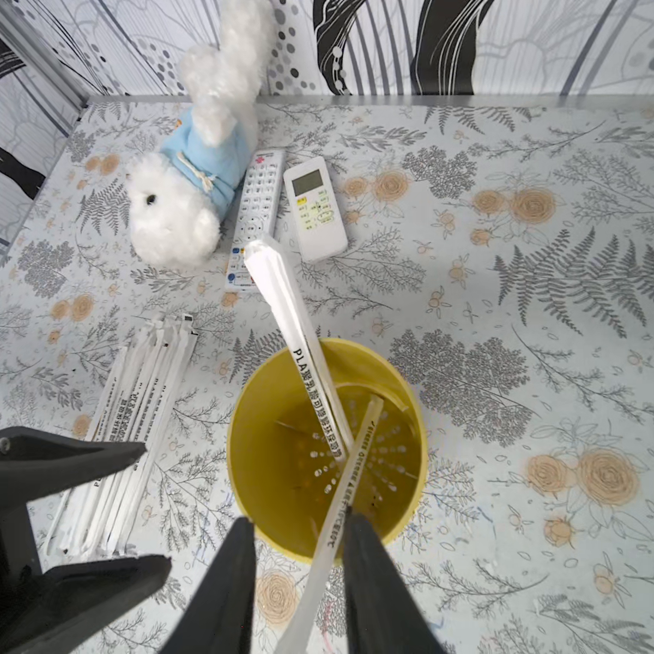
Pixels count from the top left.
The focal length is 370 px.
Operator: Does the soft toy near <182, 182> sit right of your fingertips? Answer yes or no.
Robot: No
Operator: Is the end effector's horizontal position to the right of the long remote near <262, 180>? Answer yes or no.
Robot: Yes
